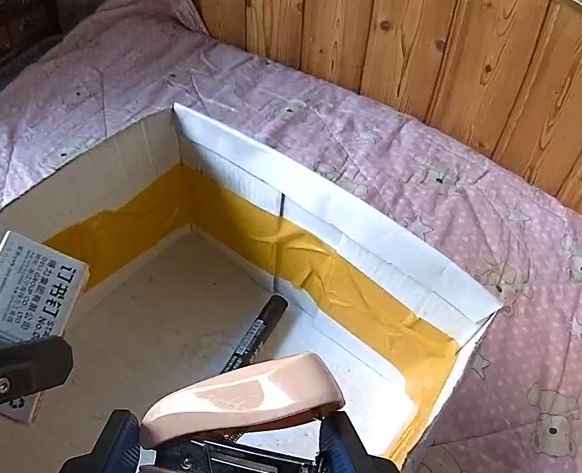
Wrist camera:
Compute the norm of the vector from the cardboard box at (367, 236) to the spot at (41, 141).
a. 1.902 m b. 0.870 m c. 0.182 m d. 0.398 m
d
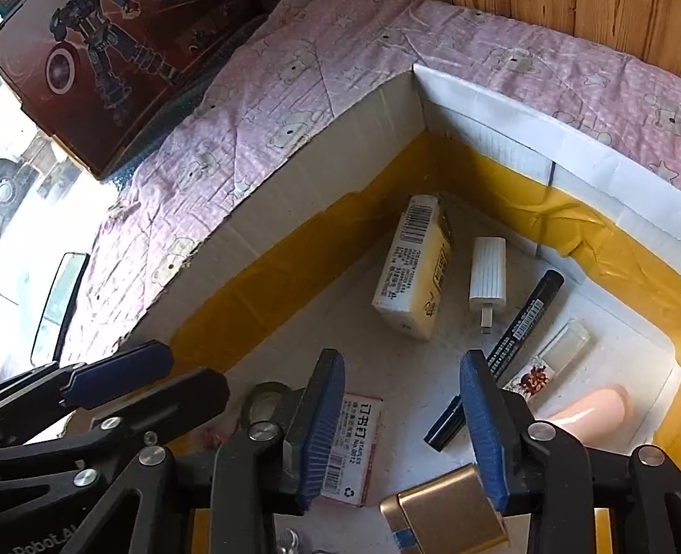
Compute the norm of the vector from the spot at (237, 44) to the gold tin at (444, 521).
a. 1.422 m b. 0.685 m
b
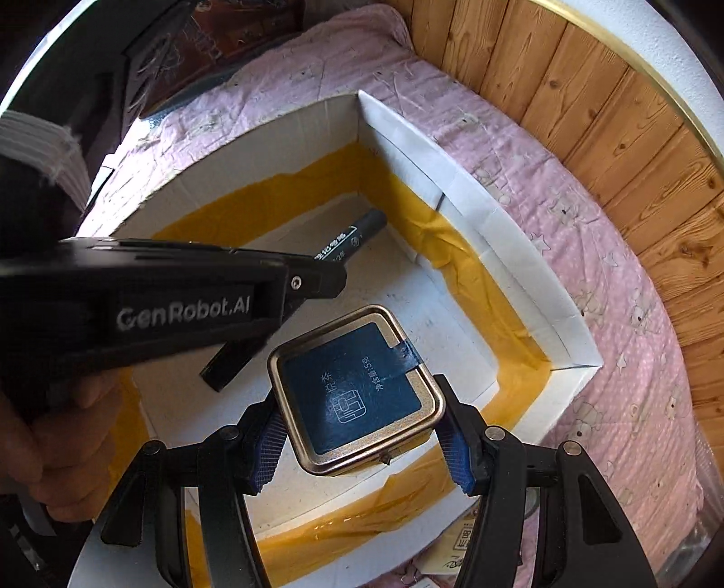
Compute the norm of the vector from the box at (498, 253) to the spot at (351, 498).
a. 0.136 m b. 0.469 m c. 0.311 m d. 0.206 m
d
